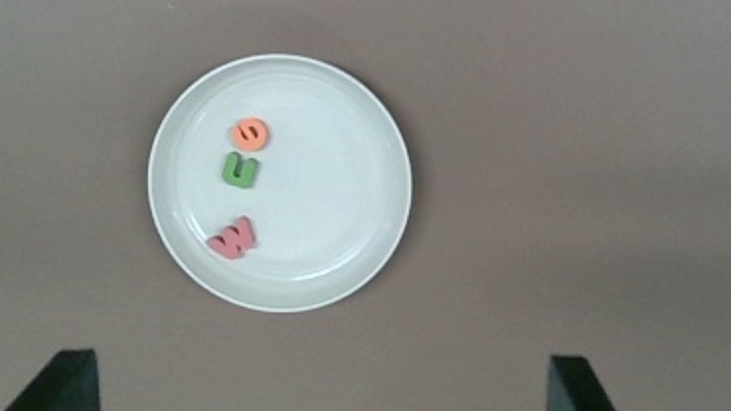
**Point to the beige plate. Don't guess: give N/A if it isn't shown.**
column 336, row 170

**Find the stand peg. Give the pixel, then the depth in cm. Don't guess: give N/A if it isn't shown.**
N/A

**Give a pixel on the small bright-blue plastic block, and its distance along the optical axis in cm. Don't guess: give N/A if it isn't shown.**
N/A

